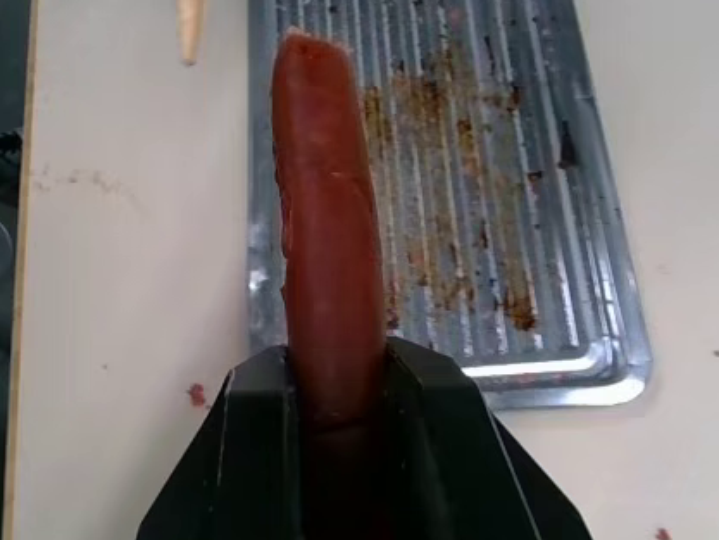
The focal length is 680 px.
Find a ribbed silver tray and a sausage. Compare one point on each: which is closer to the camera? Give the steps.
Ribbed silver tray: pixel (507, 263), depth ~ 25.1 cm
Sausage: pixel (323, 176), depth ~ 9.3 cm
Depths: 9.3 < 25.1
Closer: sausage
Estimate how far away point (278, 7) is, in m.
0.296
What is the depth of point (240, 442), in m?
0.070
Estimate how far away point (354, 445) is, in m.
0.084
